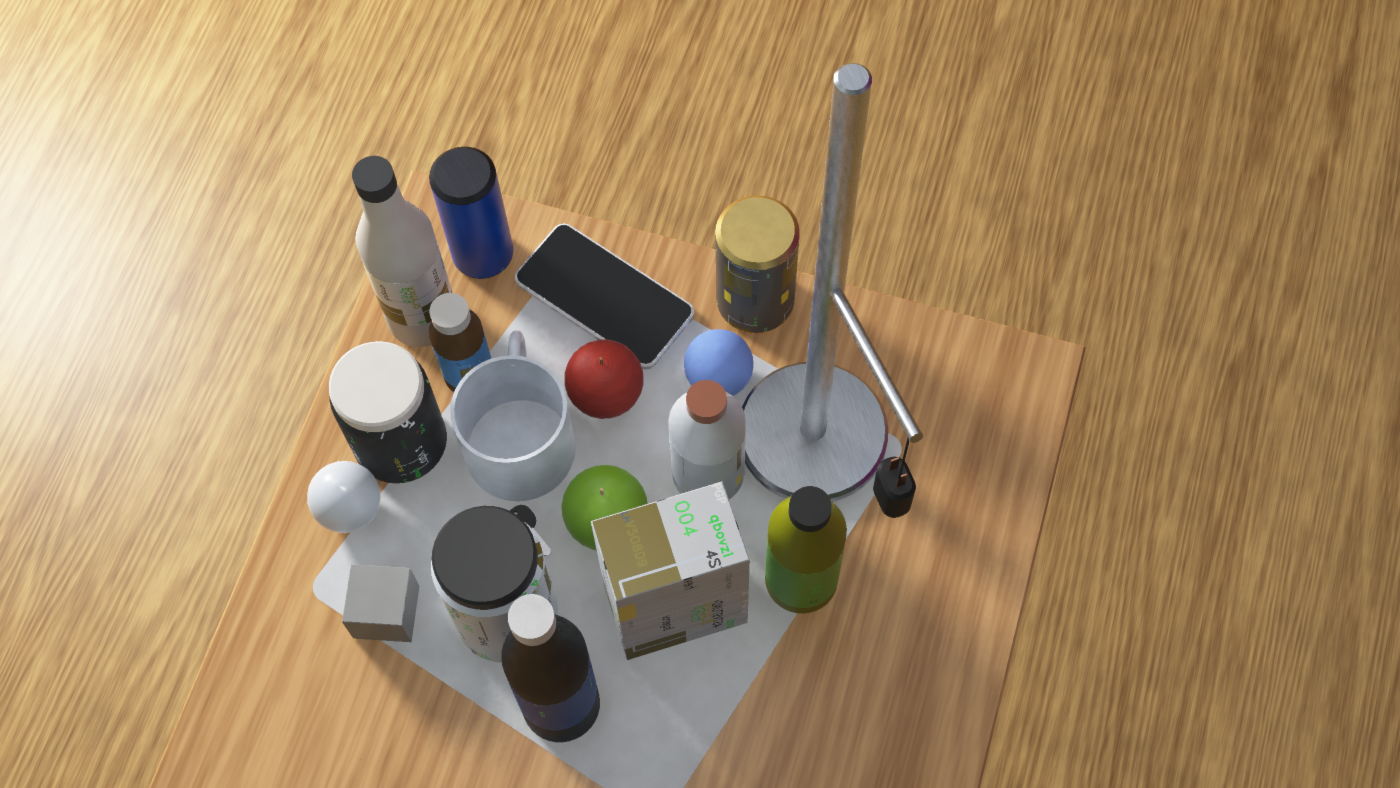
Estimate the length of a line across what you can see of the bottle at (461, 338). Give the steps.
True size ≈ 4.1 cm
Opposite edges: (433, 348), (483, 331)
Apparent size = √((483 − 433)² + (348 − 331)²) = 53 px
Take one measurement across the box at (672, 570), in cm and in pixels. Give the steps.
True size ≈ 10.2 cm
Opposite edges: (606, 591), (745, 548)
Apparent size = √((745 − 606)² + (591 − 548)²) = 145 px
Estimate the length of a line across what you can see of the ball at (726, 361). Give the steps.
True size ≈ 5.5 cm
Opposite edges: (686, 352), (752, 368)
Apparent size = √((752 − 686)² + (368 − 352)²) = 68 px
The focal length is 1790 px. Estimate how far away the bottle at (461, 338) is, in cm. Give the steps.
Depth = focal length × true size / apparent size = 1790 × 4.1 / 53 = 138.5 cm
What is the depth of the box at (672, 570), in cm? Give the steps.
Depth = focal length × true size / apparent size = 1790 × 10.2 / 145 = 125.9 cm
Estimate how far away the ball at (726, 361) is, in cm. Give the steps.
Depth = focal length × true size / apparent size = 1790 × 5.5 / 68 = 144.8 cm
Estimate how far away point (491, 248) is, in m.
1.477
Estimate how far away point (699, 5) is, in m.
2.383
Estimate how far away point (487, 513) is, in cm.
127.9
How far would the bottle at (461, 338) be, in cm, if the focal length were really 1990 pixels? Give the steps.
Depth = focal length × true size / apparent size = 1990 × 4.1 / 53 = 153.9 cm
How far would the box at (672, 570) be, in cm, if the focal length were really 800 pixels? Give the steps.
Depth = focal length × true size / apparent size = 800 × 10.2 / 145 = 56.3 cm
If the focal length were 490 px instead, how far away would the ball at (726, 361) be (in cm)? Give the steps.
Depth = focal length × true size / apparent size = 490 × 5.5 / 68 = 39.6 cm
